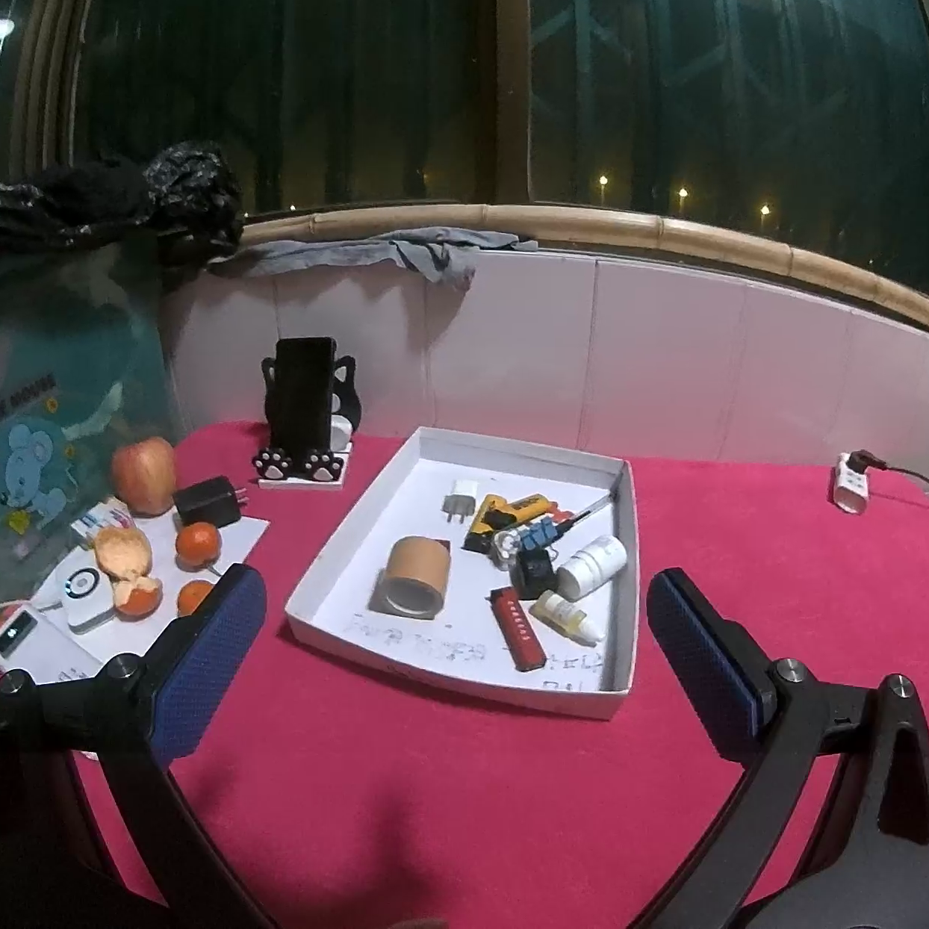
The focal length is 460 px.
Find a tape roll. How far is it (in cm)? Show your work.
Position in the image: (414, 583)
Opposite edges: (384, 571), (447, 582)
Span in the image = √((447 - 384)² + (582 - 571)²) = 64 px
Actual span ≈ 4.9 cm
Depth = focal length · actual span / span in the image = 460 · 4.9 / 64 = 35.2 cm
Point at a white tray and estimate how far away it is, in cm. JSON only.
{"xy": [459, 650], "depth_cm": 33.2}
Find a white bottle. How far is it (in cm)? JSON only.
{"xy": [558, 613], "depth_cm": 34.2}
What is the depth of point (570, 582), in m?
0.37
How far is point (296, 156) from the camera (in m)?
0.62
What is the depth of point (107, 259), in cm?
38.8
